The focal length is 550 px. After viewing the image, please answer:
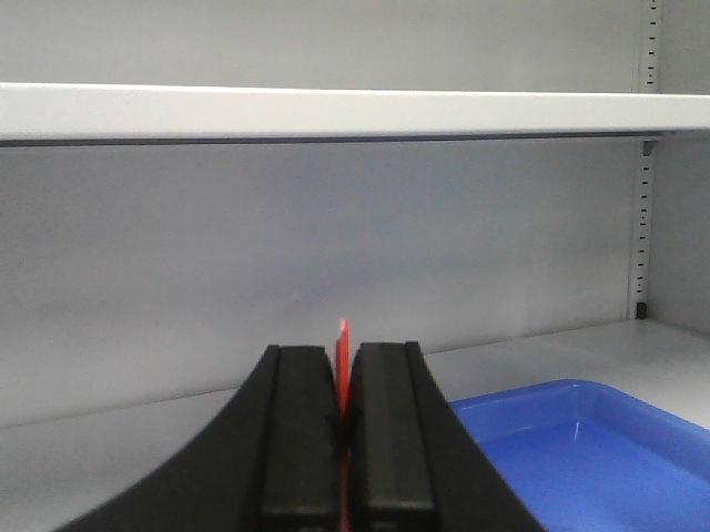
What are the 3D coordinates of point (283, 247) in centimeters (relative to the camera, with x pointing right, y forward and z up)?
(-6.4, 60.2, -0.7)

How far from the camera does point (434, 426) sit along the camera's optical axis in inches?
3.38

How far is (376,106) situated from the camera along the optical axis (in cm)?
23.4

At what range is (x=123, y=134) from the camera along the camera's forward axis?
200mm

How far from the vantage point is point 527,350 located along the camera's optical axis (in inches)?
26.95

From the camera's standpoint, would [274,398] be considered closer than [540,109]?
Yes

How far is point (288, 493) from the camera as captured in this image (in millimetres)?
72

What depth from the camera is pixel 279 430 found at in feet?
0.283

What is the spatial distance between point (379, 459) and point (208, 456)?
0.024 meters

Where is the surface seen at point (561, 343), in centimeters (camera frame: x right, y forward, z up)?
(28.5, 70.9, -13.1)

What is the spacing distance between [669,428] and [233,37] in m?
0.528

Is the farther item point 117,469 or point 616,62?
point 616,62

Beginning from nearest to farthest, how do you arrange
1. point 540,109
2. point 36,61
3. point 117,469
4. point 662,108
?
point 540,109, point 662,108, point 117,469, point 36,61

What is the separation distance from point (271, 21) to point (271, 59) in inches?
1.47

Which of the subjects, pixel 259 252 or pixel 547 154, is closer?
pixel 259 252

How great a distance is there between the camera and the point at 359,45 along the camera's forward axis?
1.986ft

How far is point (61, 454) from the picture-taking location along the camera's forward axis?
471 mm

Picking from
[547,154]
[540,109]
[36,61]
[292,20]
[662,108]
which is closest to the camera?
[540,109]

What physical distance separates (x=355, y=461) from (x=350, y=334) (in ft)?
1.856

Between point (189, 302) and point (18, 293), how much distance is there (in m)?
0.155

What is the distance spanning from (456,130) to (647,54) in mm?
638

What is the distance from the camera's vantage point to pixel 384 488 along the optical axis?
72mm

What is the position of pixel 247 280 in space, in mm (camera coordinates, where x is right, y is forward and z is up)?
(-102, 592, -43)
